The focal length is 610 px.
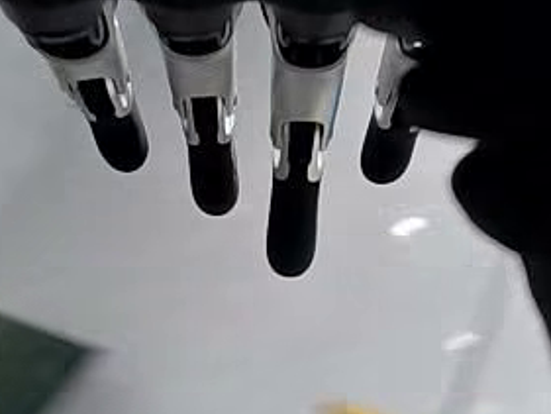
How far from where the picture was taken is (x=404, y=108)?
0.089 metres

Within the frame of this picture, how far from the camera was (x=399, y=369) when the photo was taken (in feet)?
2.482

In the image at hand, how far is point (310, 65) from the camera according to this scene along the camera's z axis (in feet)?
0.421

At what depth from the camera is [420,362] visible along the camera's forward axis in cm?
75.4

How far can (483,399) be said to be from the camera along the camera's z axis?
70.4 centimetres

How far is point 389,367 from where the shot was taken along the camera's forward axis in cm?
76.2

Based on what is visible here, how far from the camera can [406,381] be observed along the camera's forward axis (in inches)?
29.29

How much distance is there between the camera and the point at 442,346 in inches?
29.87

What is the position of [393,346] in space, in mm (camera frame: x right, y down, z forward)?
(151, 182, 778)

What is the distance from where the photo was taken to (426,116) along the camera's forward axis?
0.088 metres
